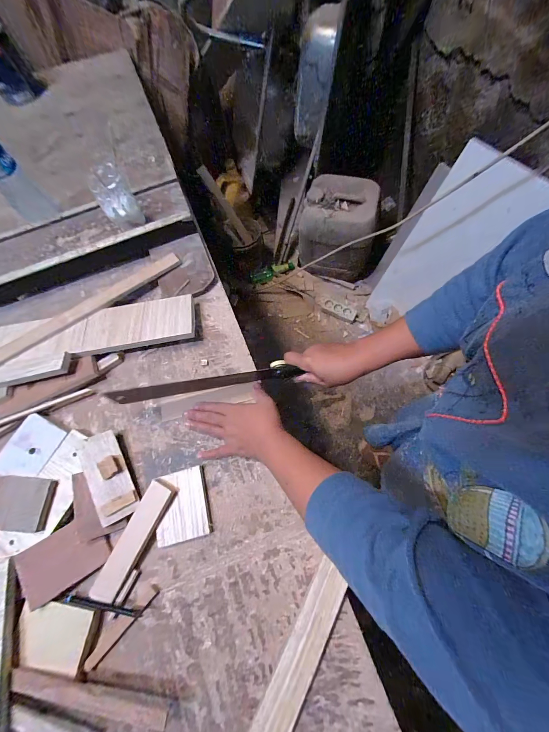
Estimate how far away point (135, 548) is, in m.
0.395
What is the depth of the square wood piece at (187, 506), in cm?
42.6
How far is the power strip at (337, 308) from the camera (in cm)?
131.1
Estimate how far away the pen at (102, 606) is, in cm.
38.5
